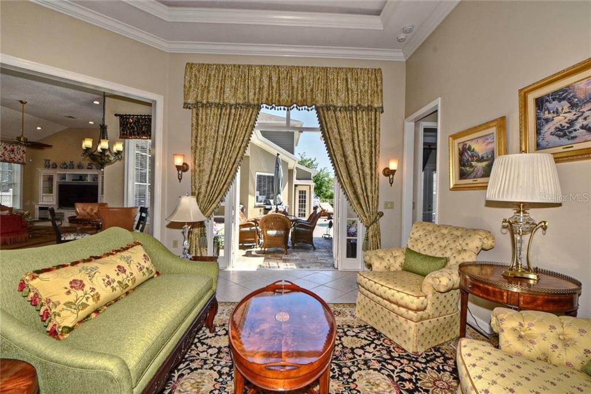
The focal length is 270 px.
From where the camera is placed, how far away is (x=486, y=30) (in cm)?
261

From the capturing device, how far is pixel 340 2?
3.31 meters

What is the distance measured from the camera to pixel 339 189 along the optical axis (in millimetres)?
4699

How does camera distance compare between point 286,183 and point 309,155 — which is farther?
point 309,155

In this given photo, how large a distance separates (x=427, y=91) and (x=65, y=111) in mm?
8353

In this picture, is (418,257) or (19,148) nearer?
(418,257)

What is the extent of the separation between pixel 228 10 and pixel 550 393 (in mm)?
4421

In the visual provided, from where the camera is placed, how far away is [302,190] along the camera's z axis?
12.1 m

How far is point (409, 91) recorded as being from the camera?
4.16 metres

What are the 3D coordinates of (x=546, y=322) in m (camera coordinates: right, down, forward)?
(1.36, 0.68, 1.46)

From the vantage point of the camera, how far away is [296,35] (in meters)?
3.82

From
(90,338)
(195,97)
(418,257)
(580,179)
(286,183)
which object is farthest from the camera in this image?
(286,183)

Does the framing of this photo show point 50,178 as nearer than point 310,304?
No

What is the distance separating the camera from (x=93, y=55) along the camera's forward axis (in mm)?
3459

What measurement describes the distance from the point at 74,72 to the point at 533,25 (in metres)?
4.76

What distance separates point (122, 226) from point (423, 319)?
409 cm

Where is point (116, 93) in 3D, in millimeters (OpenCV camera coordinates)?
(-2513, -1445, 3777)

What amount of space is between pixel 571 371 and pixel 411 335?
42.2 inches

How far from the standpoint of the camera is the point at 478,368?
1.30m

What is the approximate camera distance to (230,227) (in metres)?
4.56

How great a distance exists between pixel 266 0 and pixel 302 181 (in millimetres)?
8784

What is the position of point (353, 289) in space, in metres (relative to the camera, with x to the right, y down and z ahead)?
(0.82, 1.32, 3.83)

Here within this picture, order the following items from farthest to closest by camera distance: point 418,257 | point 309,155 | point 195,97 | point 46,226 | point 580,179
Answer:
1. point 309,155
2. point 46,226
3. point 195,97
4. point 418,257
5. point 580,179
